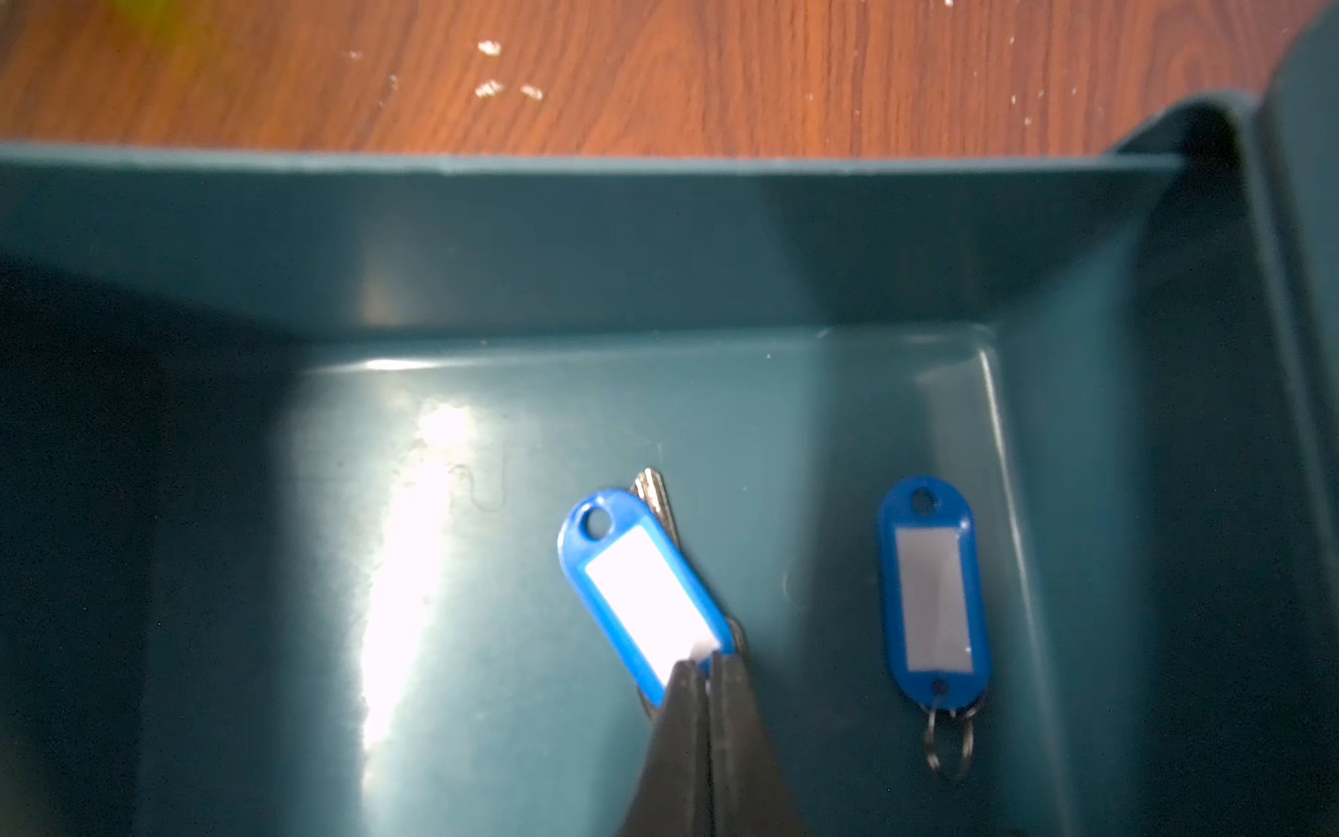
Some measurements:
Q: Ignore everything else; how wide is the blue tag at pixel (927, 527)? Use centimeters.
A: 2.2 cm
Q: How much distance separates the camera from the blue tag at pixel (927, 527)? Use centimeters.
A: 11.0 cm
